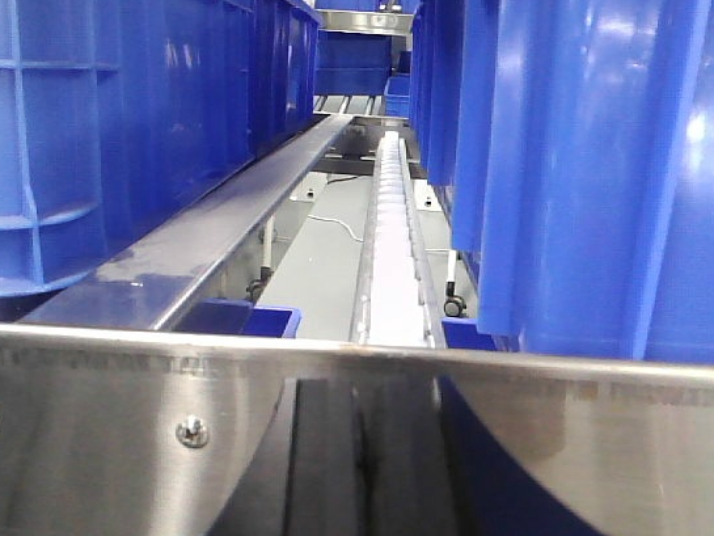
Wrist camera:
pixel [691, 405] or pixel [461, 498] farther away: Pixel [691, 405].
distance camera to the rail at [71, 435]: 0.191m.
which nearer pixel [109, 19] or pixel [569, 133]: Pixel [569, 133].
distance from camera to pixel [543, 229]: 0.196m.
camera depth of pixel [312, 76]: 0.970m.
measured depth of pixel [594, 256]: 0.196m.
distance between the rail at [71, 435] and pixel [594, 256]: 0.163m.
